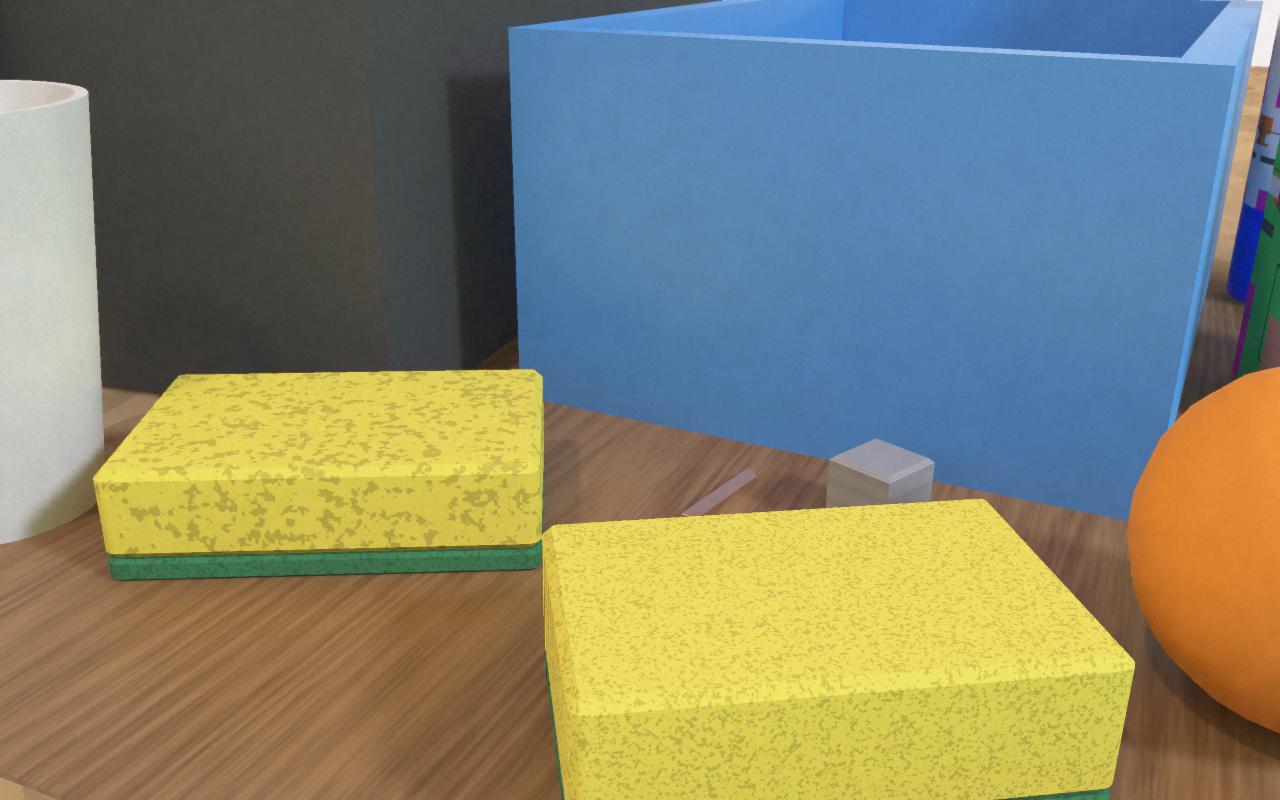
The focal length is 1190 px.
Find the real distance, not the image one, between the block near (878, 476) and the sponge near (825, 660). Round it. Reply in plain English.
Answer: The vector from the block near (878, 476) to the sponge near (825, 660) has a length of 11 centimeters.
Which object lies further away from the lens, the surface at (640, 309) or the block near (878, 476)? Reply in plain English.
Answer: Out of the surface at (640, 309) and the block near (878, 476), the one further from the camera is the surface at (640, 309).
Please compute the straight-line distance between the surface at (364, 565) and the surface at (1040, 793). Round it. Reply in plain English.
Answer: Straight-line distance, the surface at (364, 565) to the surface at (1040, 793): 16 centimeters.
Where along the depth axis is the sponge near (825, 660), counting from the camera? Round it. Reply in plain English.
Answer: The distance from the camera to the sponge near (825, 660) is 20 centimeters.
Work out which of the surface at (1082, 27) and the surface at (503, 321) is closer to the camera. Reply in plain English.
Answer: Of the surface at (1082, 27) and the surface at (503, 321), the shallower in depth is the surface at (503, 321).
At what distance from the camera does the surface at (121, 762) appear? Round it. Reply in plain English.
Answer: From where the picture was taken, the surface at (121, 762) is about 23 centimeters away.
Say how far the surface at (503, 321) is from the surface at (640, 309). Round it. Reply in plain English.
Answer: The surface at (503, 321) and the surface at (640, 309) are 9 centimeters apart.
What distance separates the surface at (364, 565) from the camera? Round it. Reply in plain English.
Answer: From the lens, the surface at (364, 565) is about 29 centimeters away.
